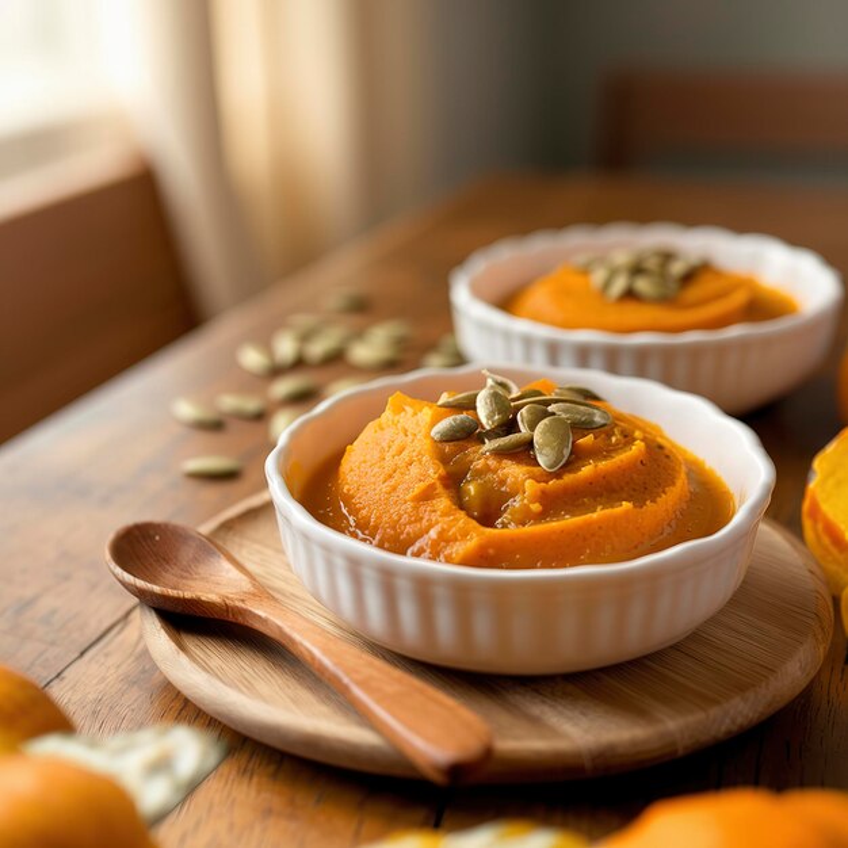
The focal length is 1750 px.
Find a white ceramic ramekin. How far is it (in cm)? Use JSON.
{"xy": [522, 596], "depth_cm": 38.1}
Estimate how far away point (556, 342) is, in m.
0.547
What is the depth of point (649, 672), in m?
0.405
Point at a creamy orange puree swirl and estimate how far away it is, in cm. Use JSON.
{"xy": [515, 495], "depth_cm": 41.7}
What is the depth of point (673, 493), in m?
0.427
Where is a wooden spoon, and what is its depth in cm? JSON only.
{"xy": [331, 657], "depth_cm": 38.8}
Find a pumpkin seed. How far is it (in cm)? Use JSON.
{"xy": [212, 466], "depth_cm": 54.3}
